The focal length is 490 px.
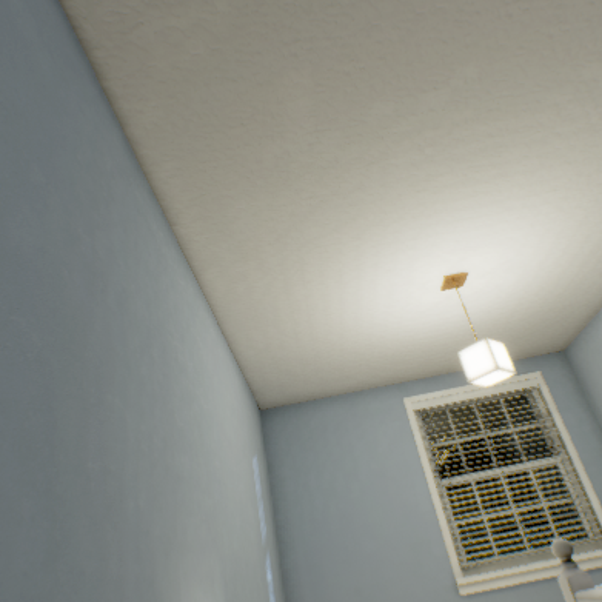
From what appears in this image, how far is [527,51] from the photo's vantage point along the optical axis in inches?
72.2

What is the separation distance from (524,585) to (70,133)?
425cm

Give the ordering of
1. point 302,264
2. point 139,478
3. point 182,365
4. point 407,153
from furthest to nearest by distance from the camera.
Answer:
point 302,264
point 407,153
point 182,365
point 139,478

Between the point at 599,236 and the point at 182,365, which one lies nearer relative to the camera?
the point at 182,365

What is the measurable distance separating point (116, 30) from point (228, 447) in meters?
2.00

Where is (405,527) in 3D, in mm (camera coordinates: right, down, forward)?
(857, 1854, 4000)

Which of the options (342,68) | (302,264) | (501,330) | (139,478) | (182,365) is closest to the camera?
(139,478)

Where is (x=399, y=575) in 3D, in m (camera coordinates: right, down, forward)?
(0.77, 2.15, 3.83)

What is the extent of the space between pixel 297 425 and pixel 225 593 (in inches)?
99.8

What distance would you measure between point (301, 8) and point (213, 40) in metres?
0.30

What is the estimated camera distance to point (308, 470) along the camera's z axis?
4.29 meters

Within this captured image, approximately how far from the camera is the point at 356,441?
173 inches

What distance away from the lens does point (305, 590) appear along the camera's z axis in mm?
3832

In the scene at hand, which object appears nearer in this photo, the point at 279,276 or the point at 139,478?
the point at 139,478

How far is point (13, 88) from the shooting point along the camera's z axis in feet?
3.44

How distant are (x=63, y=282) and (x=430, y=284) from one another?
247 cm

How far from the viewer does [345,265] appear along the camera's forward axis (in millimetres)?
2817

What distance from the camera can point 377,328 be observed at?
11.7 feet

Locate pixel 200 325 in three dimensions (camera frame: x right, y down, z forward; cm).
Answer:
(-52, 13, 257)

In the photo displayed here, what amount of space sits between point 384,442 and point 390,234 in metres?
2.37

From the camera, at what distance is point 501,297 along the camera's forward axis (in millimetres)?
3498

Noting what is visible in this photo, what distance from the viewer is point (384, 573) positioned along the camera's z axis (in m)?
3.85

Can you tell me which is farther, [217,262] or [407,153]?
[217,262]
